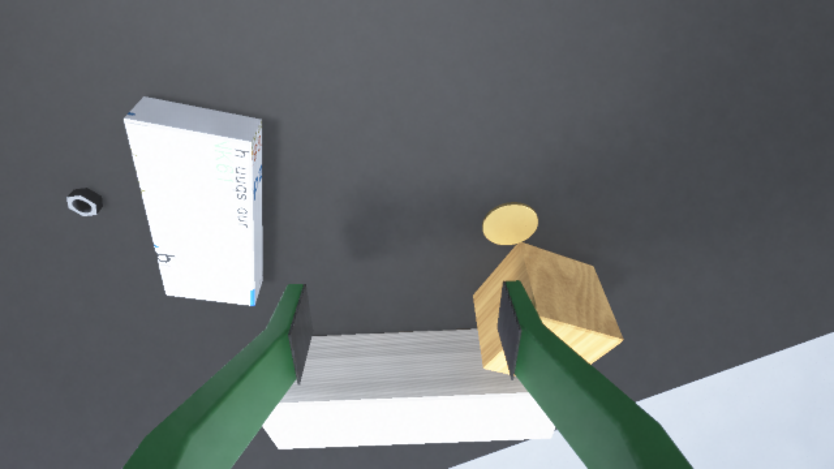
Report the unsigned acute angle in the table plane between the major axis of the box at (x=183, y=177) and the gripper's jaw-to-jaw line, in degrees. 77 deg
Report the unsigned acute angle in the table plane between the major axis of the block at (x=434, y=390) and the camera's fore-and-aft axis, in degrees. 88 deg
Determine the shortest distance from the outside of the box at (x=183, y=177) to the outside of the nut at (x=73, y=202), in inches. 1 in
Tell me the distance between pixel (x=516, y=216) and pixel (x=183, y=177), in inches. 5 in
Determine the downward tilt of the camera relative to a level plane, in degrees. 46 deg
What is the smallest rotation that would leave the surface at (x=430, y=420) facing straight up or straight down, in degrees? 0 deg
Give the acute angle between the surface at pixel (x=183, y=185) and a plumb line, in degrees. 90 deg
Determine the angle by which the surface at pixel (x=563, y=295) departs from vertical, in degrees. 0 deg
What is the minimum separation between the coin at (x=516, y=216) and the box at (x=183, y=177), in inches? 3 in
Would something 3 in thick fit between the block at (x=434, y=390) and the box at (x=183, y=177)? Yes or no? No
